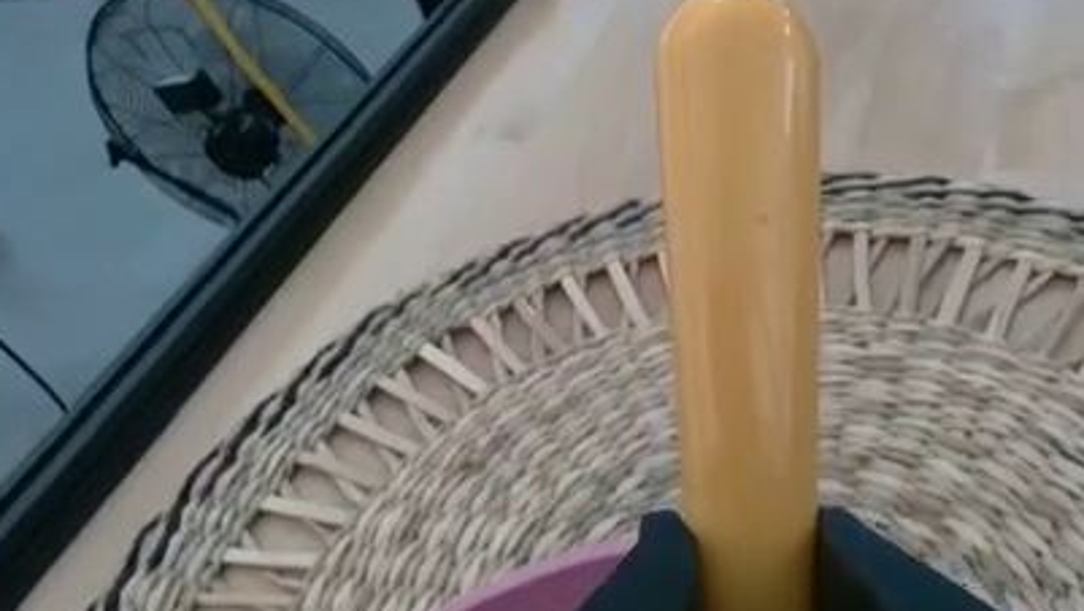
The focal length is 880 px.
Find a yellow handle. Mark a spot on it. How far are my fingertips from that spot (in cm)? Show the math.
Where the fingertips would meet: at (748, 542), depth: about 11.0 cm
Yellow handle: at (742, 101), depth: about 8.7 cm
Forward = object depth - fingertip depth = 8.7 - 11.0 = -2.3 cm
Right of the fingertips: about -0.3 cm
Down from the fingertips: about -4.8 cm
Distance = sqrt(forward^2 + right^2 + down^2) = sqrt((-2.3)^2 + (-0.3)^2 + (-4.8)^2) = 5.3 cm
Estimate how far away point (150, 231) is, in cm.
203.5
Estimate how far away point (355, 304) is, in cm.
32.4
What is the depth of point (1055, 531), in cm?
20.8
